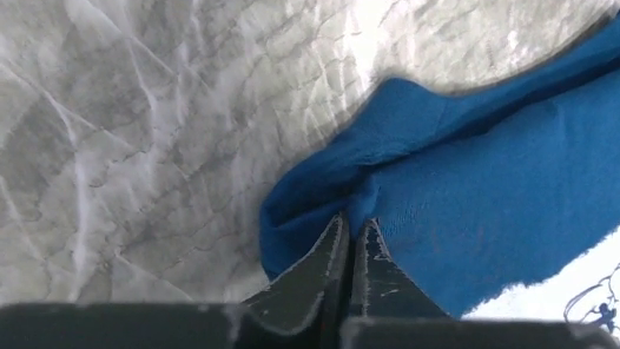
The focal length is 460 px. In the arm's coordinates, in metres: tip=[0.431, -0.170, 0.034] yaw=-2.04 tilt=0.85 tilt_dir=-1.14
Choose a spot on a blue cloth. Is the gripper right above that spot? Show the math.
Blue cloth: at (520, 195)
Spot straight below the gripper: (340, 219)
Error right in the image ≈ 0.086 m
Error up in the image ≈ -0.004 m
Image right, in the arm's axes = (cos(yaw), sin(yaw)) = (cos(-2.04), sin(-2.04)) = (-0.452, -0.892)
Image up, in the arm's axes = (-sin(yaw), cos(yaw)) = (0.892, -0.452)
Move = error right × image right + error up × image up = 0.086 × (-0.452, -0.892) + (-0.004) × (0.892, -0.452) = (-0.042, -0.075) m
Goal = tip + move = (0.431, -0.170) + (-0.042, -0.075) = (0.389, -0.245) m
Length of the move = √((-0.042)² + (-0.075)²) = 0.086 m
Lined up (within 0.02 m)? 0.086 ≥ 0.02, so no
